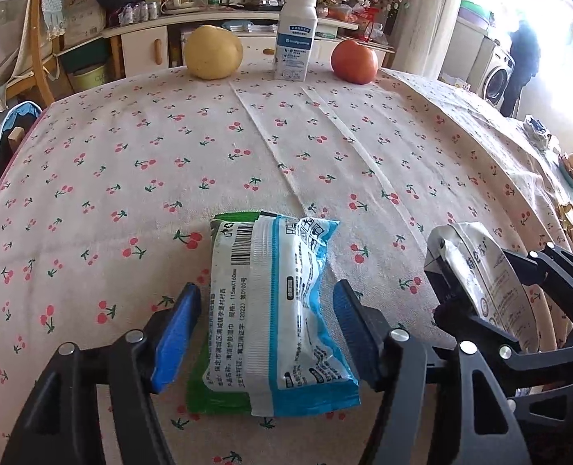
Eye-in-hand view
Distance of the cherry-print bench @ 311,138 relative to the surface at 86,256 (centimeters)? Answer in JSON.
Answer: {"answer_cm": 20.8}
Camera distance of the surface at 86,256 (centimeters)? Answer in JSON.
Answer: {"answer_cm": 12.1}
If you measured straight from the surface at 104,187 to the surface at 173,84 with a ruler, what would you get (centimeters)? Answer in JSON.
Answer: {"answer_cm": 19.8}
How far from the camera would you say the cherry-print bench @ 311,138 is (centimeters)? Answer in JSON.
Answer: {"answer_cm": 22.1}
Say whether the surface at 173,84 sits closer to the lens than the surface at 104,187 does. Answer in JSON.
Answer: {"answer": false}
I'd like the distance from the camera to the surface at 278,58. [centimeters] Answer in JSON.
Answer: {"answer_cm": 28.0}
